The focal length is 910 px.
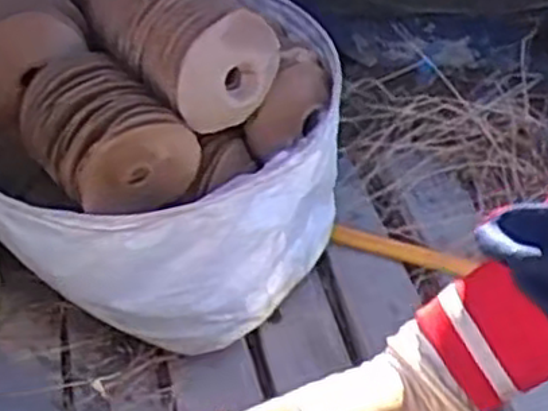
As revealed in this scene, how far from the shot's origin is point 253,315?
4.229 feet

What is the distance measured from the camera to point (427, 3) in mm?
2239

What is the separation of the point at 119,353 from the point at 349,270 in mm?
390

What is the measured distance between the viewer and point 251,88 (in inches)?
44.82

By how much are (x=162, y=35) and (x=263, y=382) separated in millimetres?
502

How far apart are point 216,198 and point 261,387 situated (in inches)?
12.21

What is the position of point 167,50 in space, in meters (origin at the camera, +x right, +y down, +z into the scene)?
(-0.131, -0.191, 1.120)

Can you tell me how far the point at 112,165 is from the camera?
107.6 centimetres

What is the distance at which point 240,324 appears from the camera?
1271 mm

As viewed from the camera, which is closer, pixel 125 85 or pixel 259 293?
pixel 125 85

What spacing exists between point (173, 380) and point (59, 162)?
37.0 cm

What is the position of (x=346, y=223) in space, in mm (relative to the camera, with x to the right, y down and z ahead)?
(119, 29, 1508)

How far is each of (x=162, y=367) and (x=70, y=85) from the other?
41.8 centimetres

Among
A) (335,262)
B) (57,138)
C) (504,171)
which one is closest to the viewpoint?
(57,138)

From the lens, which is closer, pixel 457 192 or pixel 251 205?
pixel 251 205

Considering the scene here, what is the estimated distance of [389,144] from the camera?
1.646 m

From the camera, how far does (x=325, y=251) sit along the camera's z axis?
4.609 ft

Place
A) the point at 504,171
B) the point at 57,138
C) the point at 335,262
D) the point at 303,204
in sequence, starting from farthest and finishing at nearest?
the point at 504,171
the point at 335,262
the point at 303,204
the point at 57,138

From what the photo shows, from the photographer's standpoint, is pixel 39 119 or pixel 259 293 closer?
pixel 39 119

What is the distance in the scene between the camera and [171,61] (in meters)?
1.107

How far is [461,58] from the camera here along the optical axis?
80.65 inches

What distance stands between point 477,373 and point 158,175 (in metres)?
0.707

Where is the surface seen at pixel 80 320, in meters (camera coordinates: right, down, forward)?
(-0.285, 0.168, 1.328)
